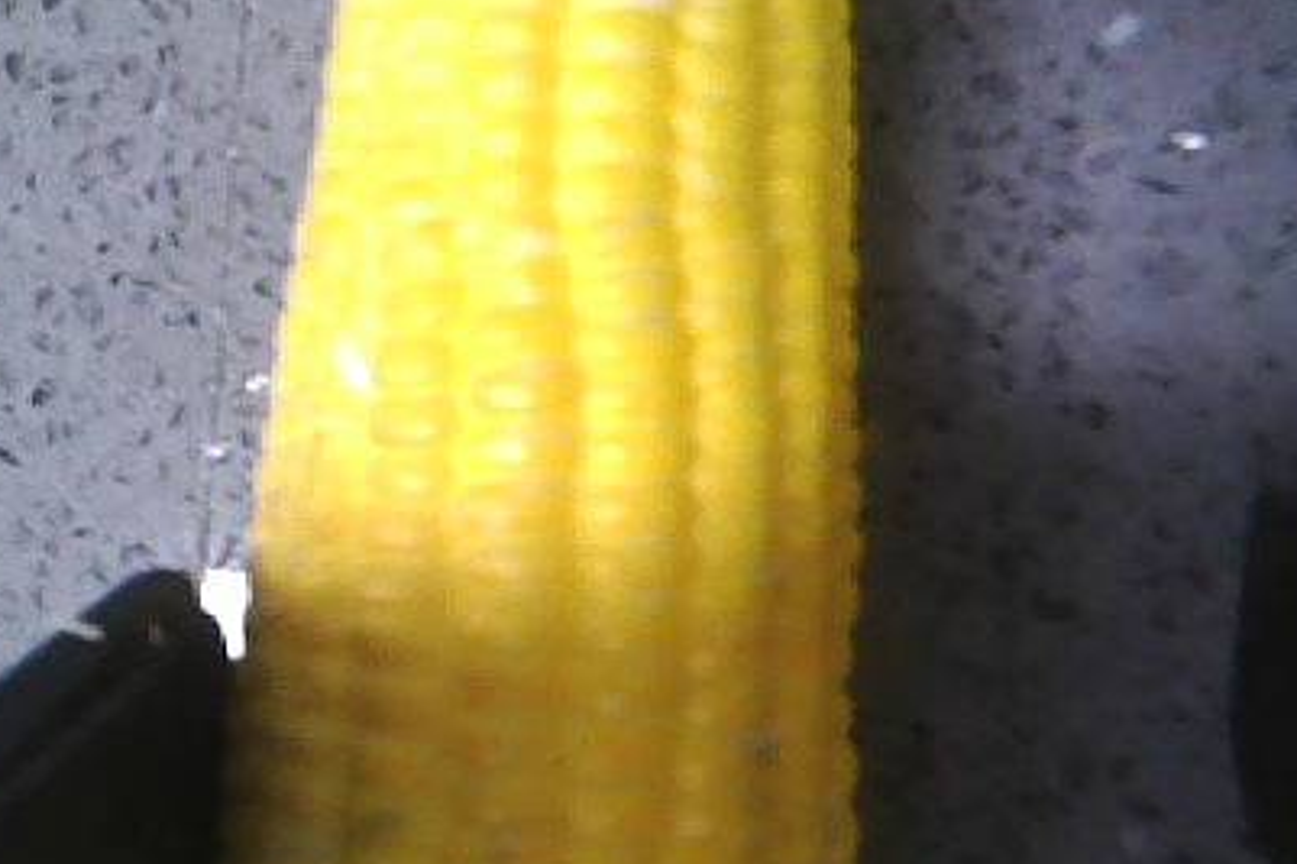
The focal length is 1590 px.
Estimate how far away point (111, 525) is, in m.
0.171
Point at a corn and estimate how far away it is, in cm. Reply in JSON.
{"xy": [538, 810], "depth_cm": 10.8}
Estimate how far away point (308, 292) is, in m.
0.123
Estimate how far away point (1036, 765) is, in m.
0.150
